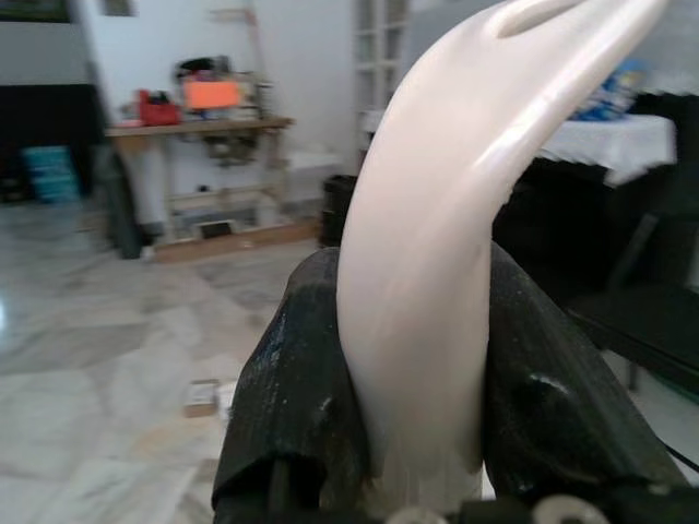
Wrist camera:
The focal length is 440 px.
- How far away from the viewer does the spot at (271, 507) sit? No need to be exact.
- I'd estimate 7 cm.
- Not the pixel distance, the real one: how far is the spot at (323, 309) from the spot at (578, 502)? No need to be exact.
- The distance is about 6 cm.
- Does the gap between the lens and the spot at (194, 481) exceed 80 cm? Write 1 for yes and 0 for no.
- 1
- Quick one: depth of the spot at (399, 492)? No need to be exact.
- Roughly 7 cm.
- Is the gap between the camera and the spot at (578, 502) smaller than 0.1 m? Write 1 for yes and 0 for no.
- 1
